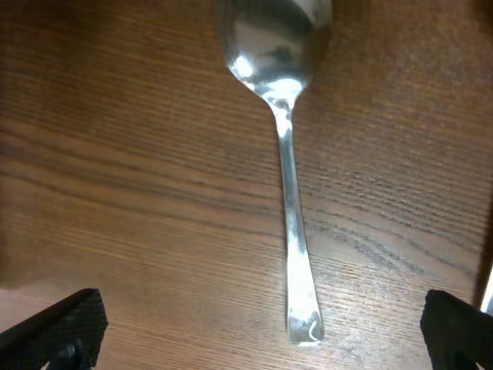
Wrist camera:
(1) How far is the shiny metal spoon at (273, 30) beyond where the jaws currently end, along the gripper axis in meters? No need to be exact.
Solution: 0.07
(2) End effector frame, image vertical: up or down toward the shiny metal spoon at (273, 30)?
Solution: up
